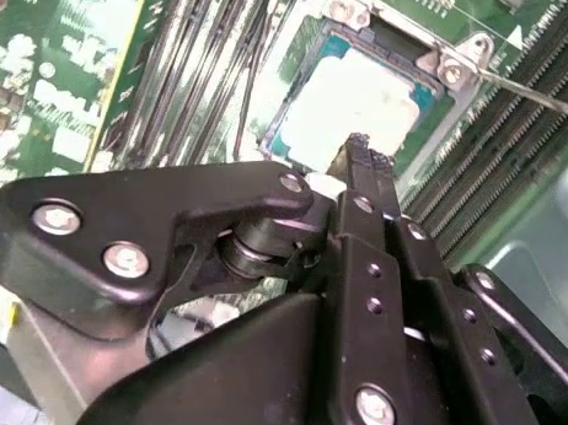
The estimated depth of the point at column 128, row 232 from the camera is 0.077 meters.
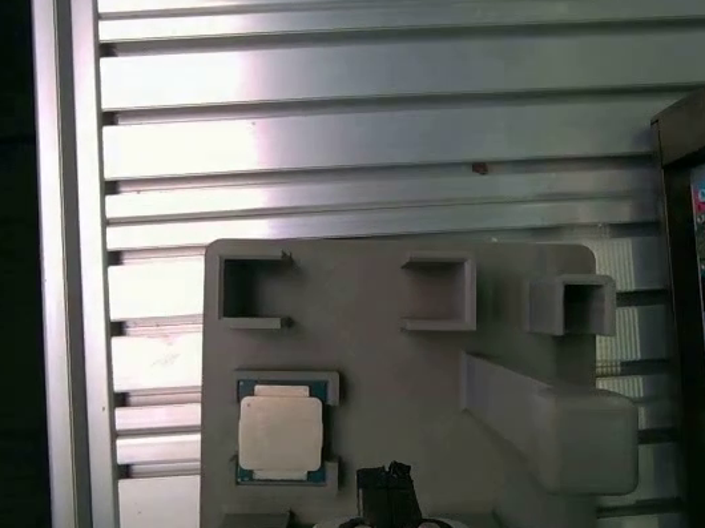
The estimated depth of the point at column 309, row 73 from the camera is 0.306 meters.
